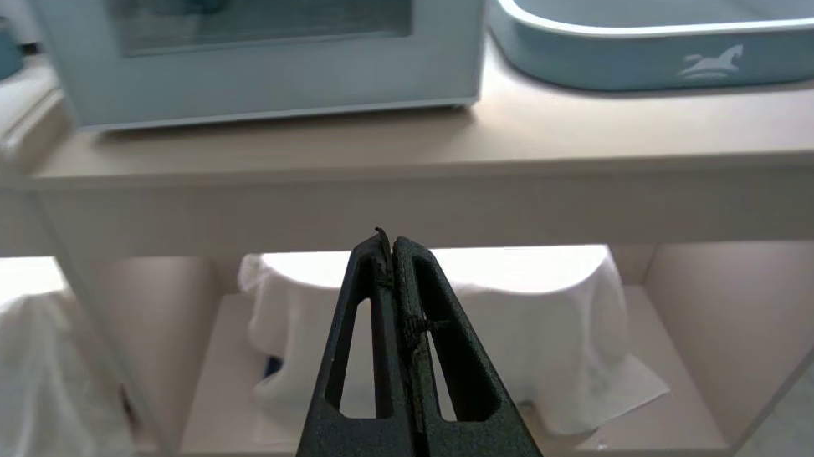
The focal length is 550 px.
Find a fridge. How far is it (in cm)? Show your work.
Pixel: (278, 82)
Edge pixels: (48, 56), (483, 56)
Span in the image = 483 - 48 = 435 px
Physical span ~ 37.5 cm
Distance from the camera = focal length * physical span / span in the image = 550 * 37.5 / 435 = 47.4 cm
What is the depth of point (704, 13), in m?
0.695
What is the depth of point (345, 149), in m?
0.495
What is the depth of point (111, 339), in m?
0.658
